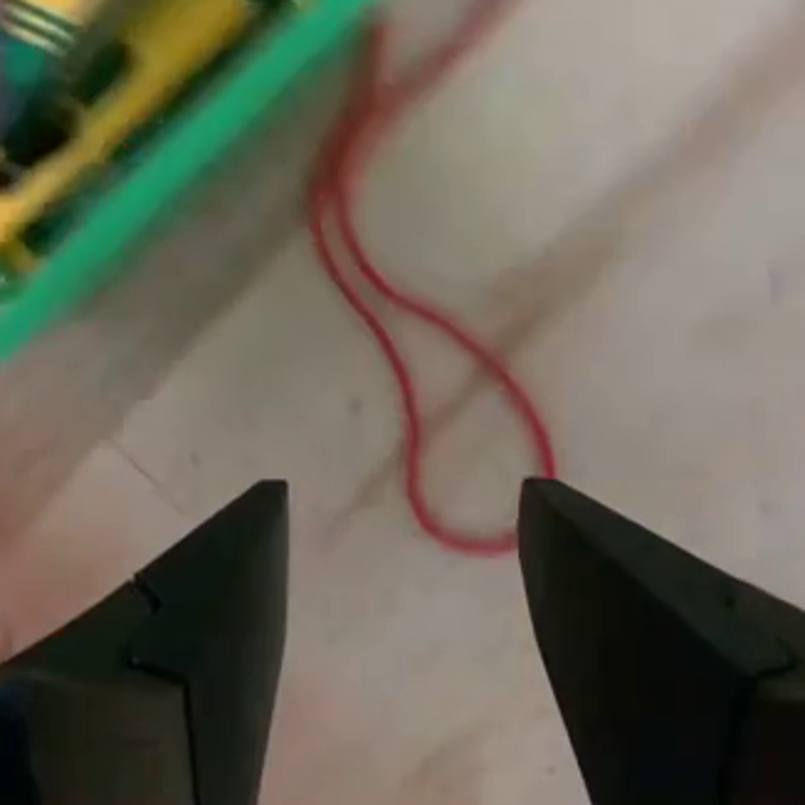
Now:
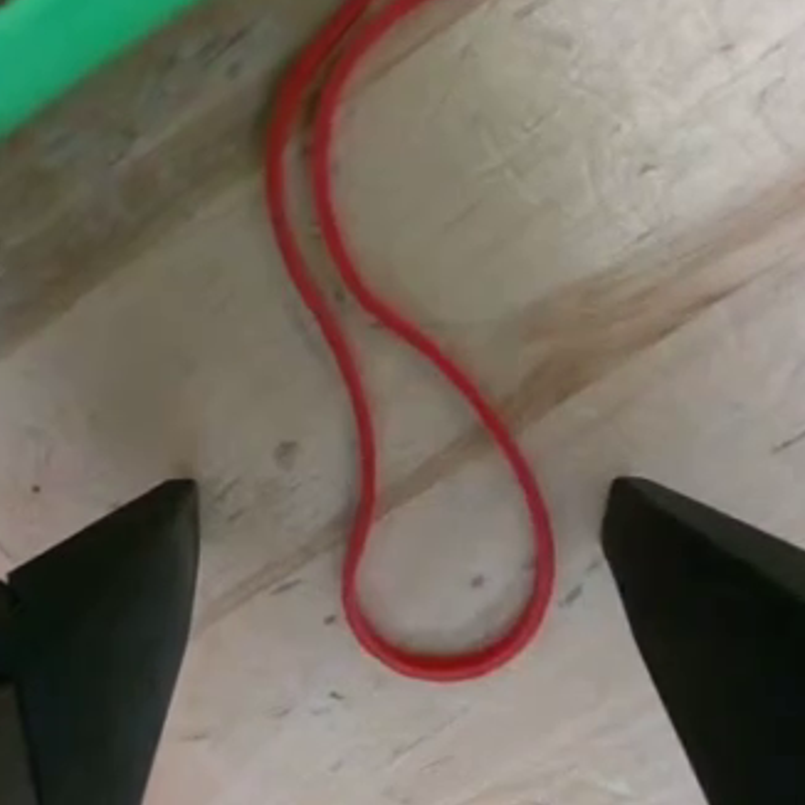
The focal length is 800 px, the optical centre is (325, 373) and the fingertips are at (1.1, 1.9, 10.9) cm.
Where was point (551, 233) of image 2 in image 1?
[501, 230]
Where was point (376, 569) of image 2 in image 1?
[429, 482]
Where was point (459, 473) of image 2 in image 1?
[474, 403]
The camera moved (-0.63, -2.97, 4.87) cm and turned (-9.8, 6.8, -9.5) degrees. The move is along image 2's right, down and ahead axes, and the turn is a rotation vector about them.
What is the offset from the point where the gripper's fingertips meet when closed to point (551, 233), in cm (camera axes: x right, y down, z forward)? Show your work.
In image 1: (501, 230)
Lens distortion: small
With the camera's turn undone = (501, 230) rotated by (9.8, -6.8, 9.5) degrees = (442, 113)
Parallax in y = 113 - 233 = -120 px
Pixels from centre = 113 - 373 = -260 px
Depth = (focal length * move down - pixels from centre * move ahead) / parallax = (800 * (-2.97) - (-260) * 4.87) / (-120) = (-2376 - (-1266.2)) / (-120) = -1109.8 / (-120) = 9.2 cm
Right of the camera = (x - centre x) * depth / focal length = (551 - 325) * 9.2 / 800 = 2.6 cm
Down from the camera = (y - centre y) * depth / focal length = (233 - 373) * 9.2 / 800 = -1.6 cm
Offset = (right, down, depth) - fingertips = (2.6, -1.6, 9.2) - (1.1, 1.9, 10.9) = (1.5, -3.5, -1.7) cm
Is that point where the fingertips would close? no
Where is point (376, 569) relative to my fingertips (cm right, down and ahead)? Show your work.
In image 1: (429, 482)
Lens distortion: small
With the camera's turn undone = (429, 482) rotated by (9.8, -6.8, 9.5) degrees = (325, 352)
Parallax in y = 352 - 569 = -217 px
Pixels from centre = 352 - 373 = -21 px
Depth = (focal length * move down - pixels from centre * move ahead) / parallax = (800 * (-2.97) - (-21) * 4.87) / (-217) = (-2376 - (-102.27)) / (-217) = -2273.73 / (-217) = 10.5 cm
Right of the camera = (x - centre x) * depth / focal length = (376 - 325) * 10.5 / 800 = 0.7 cm
Down from the camera = (y - centre y) * depth / focal length = (569 - 373) * 10.5 / 800 = 2.6 cm
Offset = (right, down, depth) - fingertips = (0.7, 2.6, 10.5) - (1.1, 1.9, 10.9) = (-0.4, 0.7, -0.4) cm
Is that point where the fingertips would close? yes
